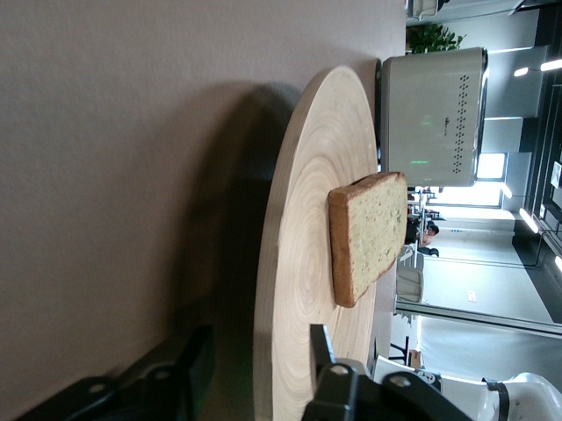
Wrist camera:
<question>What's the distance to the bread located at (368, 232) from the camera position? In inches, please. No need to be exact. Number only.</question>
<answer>12</answer>
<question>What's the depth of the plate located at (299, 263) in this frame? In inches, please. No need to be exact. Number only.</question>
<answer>9</answer>
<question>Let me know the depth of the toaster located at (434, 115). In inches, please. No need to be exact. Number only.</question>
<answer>23</answer>
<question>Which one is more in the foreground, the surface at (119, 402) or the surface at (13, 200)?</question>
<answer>surface at (13, 200)</answer>
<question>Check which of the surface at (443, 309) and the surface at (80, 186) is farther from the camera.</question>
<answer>surface at (443, 309)</answer>
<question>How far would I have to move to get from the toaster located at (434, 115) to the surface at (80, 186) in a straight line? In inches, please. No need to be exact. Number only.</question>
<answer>24</answer>
